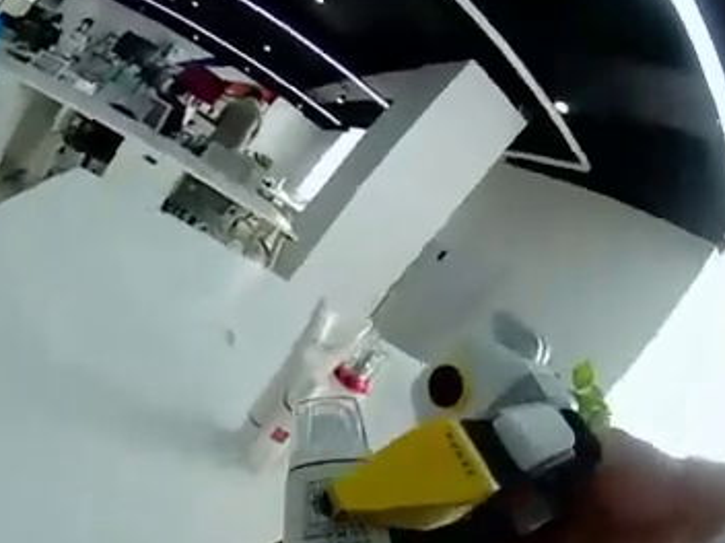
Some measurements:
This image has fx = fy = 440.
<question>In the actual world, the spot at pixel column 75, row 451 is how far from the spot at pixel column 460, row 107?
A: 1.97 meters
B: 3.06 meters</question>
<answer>B</answer>
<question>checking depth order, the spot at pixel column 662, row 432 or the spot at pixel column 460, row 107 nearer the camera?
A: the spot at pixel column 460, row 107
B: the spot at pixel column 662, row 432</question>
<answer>B</answer>
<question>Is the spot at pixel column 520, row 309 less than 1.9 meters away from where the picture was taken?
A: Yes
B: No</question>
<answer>B</answer>
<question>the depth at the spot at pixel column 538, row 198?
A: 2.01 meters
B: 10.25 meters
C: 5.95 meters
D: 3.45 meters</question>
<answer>D</answer>
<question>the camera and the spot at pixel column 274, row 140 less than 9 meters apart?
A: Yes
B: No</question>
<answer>A</answer>
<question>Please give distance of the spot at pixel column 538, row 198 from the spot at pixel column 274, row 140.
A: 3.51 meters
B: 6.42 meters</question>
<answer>A</answer>
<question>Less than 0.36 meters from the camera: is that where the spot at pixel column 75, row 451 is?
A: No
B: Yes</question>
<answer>B</answer>
